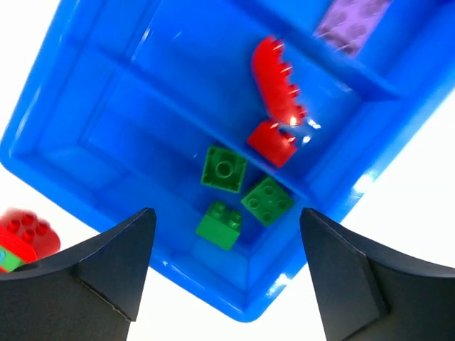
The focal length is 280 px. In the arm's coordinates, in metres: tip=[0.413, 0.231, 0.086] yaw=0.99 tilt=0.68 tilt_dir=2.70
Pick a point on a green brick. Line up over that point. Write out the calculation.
Green brick: pixel (225, 167)
Spot straight below the gripper: (238, 184)
Gap right in the picture ≈ -0.010 m
Gap up in the picture ≈ 0.012 m
Picture right, in the arm's axes = (cos(yaw), sin(yaw)) = (cos(0.99), sin(0.99)) = (0.549, 0.836)
Picture up, in the arm's axes = (-sin(yaw), cos(yaw)) = (-0.836, 0.549)
Move = gap right × picture right + gap up × picture up = -0.010 × (0.549, 0.836) + 0.012 × (-0.836, 0.549) = (-0.016, -0.002) m
New position = tip + move = (0.413, 0.231) + (-0.016, -0.002) = (0.397, 0.229) m
Length of the move = √((-0.016)² + (-0.002)²) = 0.016 m
Already lined up (within 0.02 m)? 0.016 < 0.02, so yes
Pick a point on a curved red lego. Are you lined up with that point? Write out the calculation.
Curved red lego: pixel (271, 72)
Spot straight below the gripper: (238, 184)
Gap right in the picture ≈ 0.023 m
Gap up in the picture ≈ 0.081 m
Picture right, in the arm's axes = (cos(yaw), sin(yaw)) = (cos(0.99), sin(0.99)) = (0.549, 0.836)
Picture up, in the arm's axes = (-sin(yaw), cos(yaw)) = (-0.836, 0.549)
Move = gap right × picture right + gap up × picture up = 0.023 × (0.549, 0.836) + 0.081 × (-0.836, 0.549) = (-0.055, 0.064) m
New position = tip + move = (0.413, 0.231) + (-0.055, 0.064) = (0.358, 0.295) m
Length of the move = √((-0.055)² + 0.064²) = 0.084 m
Lined up (within 0.02 m)? 0.084 ≥ 0.02, so no
